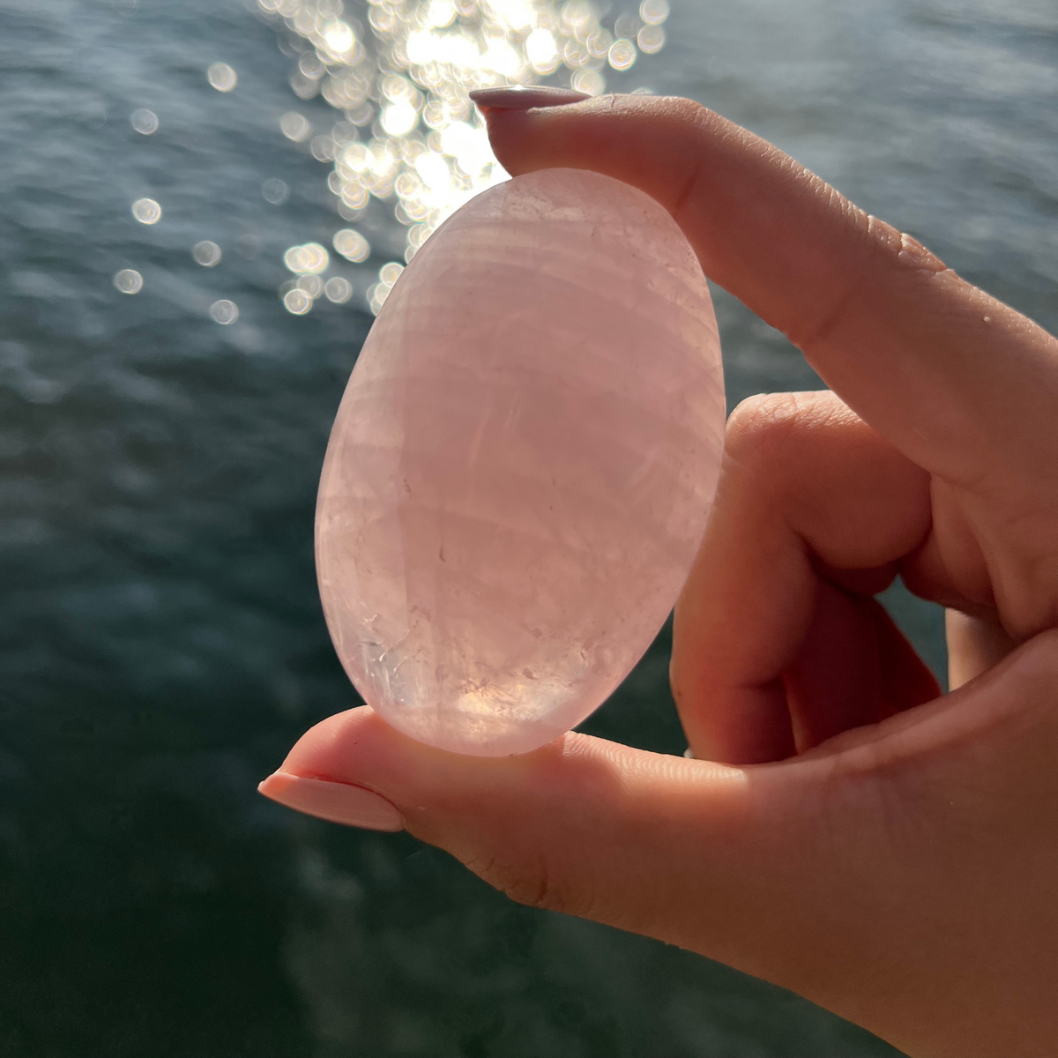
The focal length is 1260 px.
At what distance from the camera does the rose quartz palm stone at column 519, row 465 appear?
~14 cm.
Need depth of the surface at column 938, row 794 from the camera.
~14 cm.
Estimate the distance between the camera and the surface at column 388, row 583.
~14 cm.
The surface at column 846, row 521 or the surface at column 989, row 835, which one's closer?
The surface at column 989, row 835.
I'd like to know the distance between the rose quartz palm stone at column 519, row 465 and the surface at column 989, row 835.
~7 cm.
